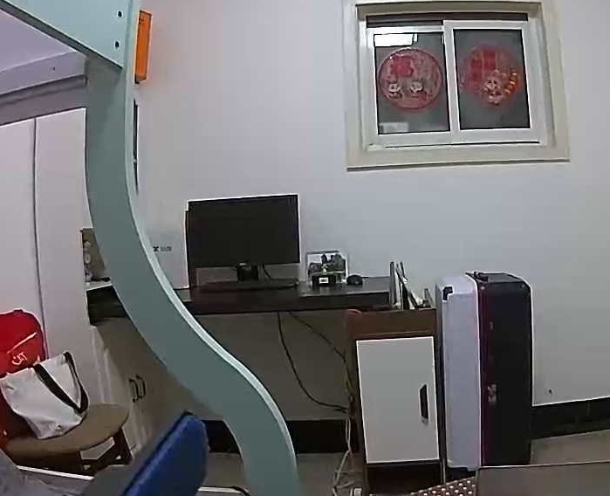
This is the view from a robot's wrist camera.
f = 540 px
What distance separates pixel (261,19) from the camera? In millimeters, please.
~2433 millimeters
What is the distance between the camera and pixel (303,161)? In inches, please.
~94.6 inches
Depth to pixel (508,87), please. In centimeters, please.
~233.1 centimeters
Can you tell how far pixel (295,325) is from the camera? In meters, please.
~2.428 meters
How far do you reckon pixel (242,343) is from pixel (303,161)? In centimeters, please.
~87.3 centimeters
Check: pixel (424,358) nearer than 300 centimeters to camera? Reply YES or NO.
YES
